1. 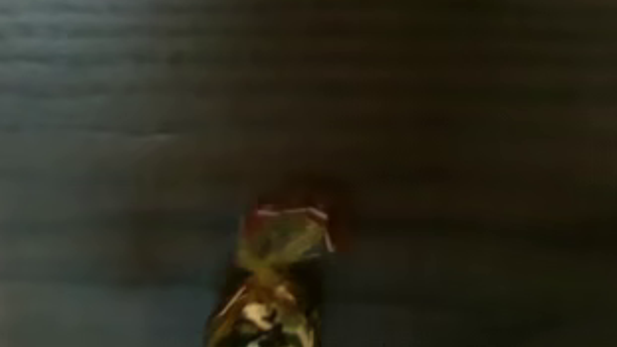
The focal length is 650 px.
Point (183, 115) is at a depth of eleven centimetres.
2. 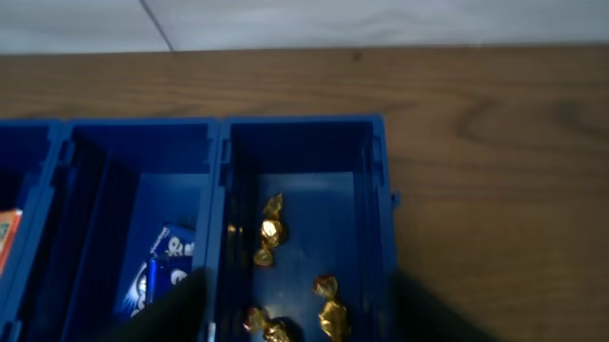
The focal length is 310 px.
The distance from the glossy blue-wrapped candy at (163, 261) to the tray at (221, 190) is seven centimetres.
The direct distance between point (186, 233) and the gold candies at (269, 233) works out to six centimetres.
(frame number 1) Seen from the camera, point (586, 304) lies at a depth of twelve centimetres.
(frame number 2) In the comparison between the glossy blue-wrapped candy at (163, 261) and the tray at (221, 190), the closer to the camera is the tray.
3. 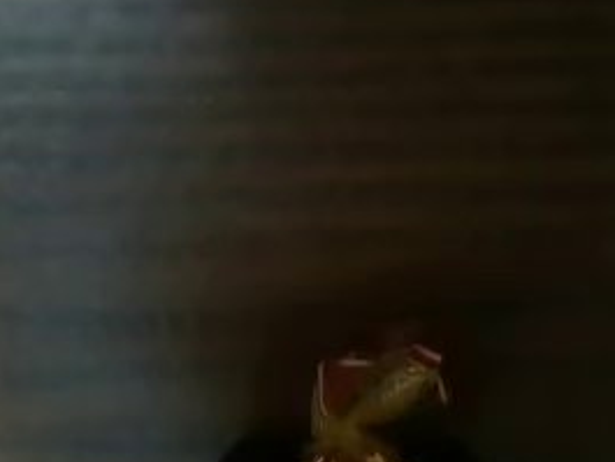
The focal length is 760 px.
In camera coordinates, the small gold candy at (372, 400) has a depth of nine centimetres.
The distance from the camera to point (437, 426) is nine centimetres.
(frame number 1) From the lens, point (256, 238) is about eleven centimetres away.
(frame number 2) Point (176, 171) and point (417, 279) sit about twenty-one centimetres from each other.
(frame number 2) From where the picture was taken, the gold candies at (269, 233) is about twenty-three centimetres away.
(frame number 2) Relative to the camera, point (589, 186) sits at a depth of twenty-five centimetres.
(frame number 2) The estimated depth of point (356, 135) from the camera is twenty-one centimetres.
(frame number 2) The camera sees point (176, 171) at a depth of twenty-six centimetres.
